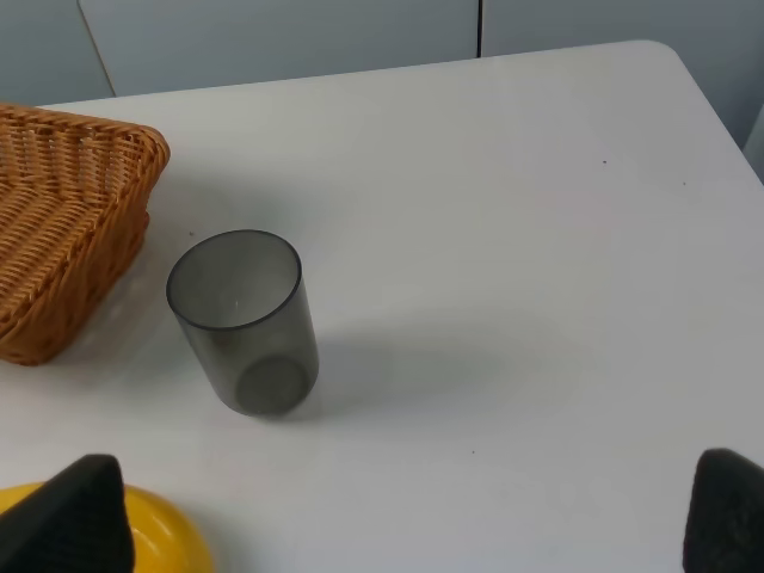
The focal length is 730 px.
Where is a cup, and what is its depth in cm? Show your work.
Position in the image: (236, 299)
Endpoints: (225, 233), (259, 414)
Span in the image = √((259 − 225)² + (414 − 233)²) = 184 px
Actual span ≈ 10.2 cm
Distance = focal length × actual span / span in the image = 730 × 10.2 / 184 = 40.5 cm
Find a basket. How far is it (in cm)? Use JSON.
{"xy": [78, 176], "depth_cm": 51.6}
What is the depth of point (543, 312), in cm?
46.3
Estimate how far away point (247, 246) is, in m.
0.39
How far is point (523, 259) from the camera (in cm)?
49.4
